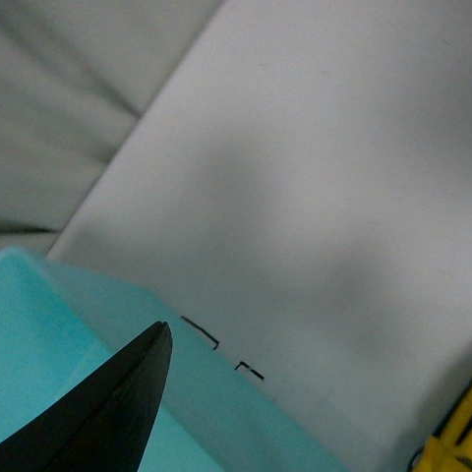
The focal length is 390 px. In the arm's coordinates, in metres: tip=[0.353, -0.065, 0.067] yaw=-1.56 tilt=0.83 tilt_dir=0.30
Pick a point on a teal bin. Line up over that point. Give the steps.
Teal bin: pixel (32, 335)
Going straight down, the gripper lands at: (371, 337)
Gap right in the image ≈ -0.189 m
Gap up in the image ≈ -0.003 m
Image right, in the arm's axes = (cos(yaw), sin(yaw)) = (cos(-1.56), sin(-1.56)) = (0.011, -1.000)
Image up, in the arm's axes = (-sin(yaw), cos(yaw)) = (1.000, 0.011)
Move = gap right × image right + gap up × image up = -0.189 × (0.011, -1.000) + (-0.003) × (1.000, 0.011) = (-0.005, 0.189) m
Target = tip + move = (0.353, -0.065) + (-0.005, 0.189) = (0.348, 0.124) m
Length of the move = √((-0.005)² + 0.189²) = 0.189 m
Lined up to begin with (within 0.02 m)? 0.189 ≥ 0.02, so no
